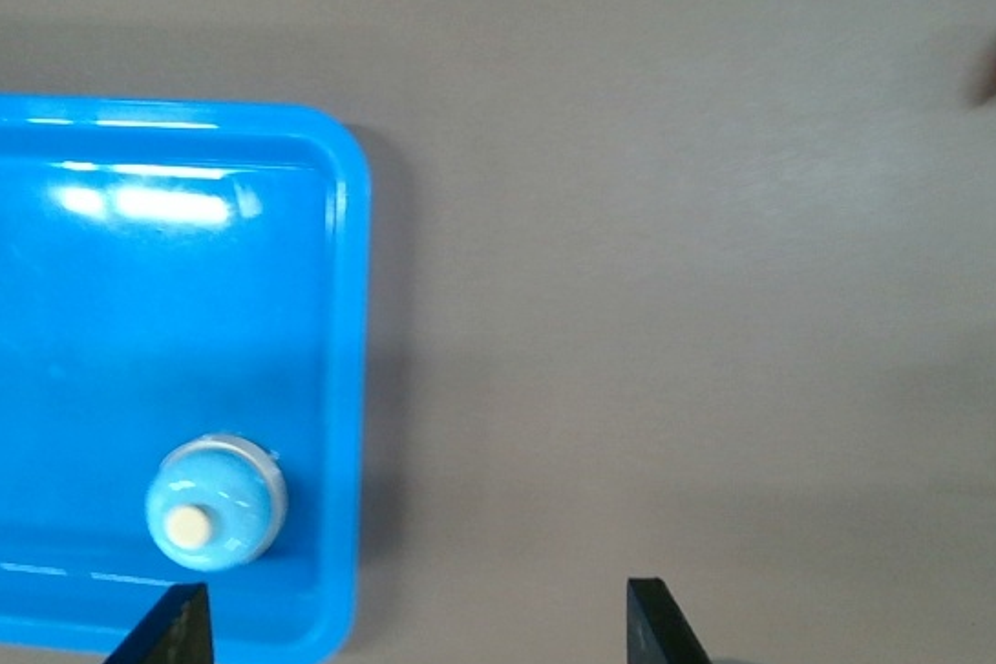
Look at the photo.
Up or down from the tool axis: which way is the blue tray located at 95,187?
up
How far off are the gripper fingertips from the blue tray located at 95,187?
28.0 centimetres
